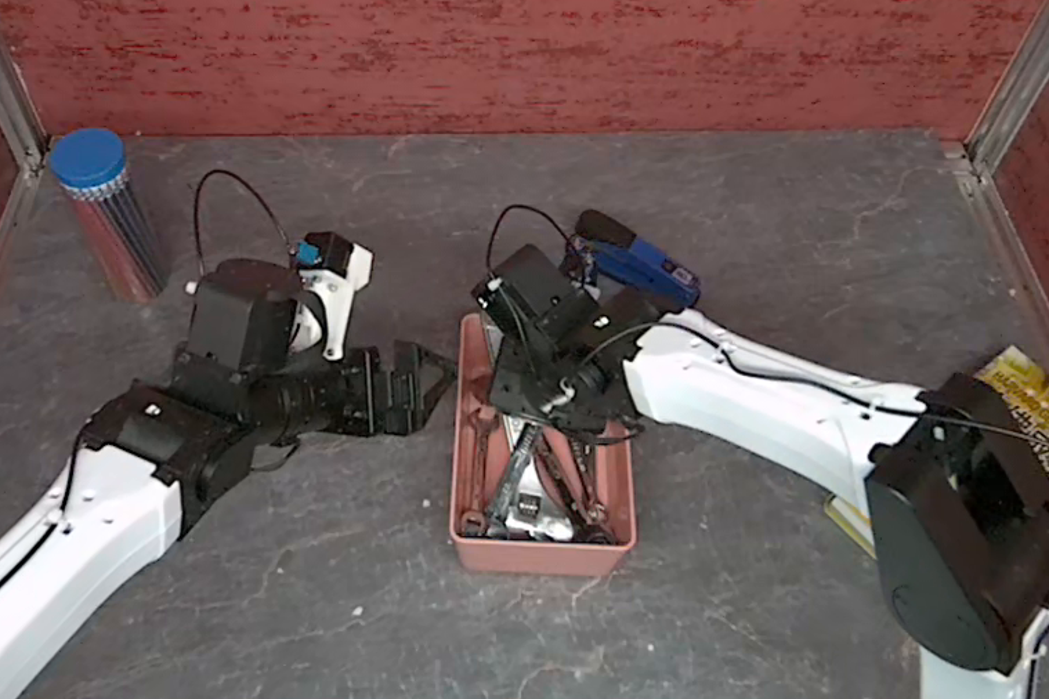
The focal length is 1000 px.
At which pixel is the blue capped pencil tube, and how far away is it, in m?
(89, 166), 0.937 m
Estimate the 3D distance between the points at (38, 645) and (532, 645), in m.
0.483
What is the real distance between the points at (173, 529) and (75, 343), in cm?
54.7
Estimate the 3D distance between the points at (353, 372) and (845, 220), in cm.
70.0
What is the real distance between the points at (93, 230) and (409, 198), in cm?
36.4
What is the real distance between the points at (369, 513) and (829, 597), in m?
0.420
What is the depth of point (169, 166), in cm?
121.8
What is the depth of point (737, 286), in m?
1.102
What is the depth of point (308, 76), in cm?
119.5
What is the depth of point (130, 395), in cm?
60.4
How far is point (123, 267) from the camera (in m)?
1.041
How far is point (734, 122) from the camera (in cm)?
125.3
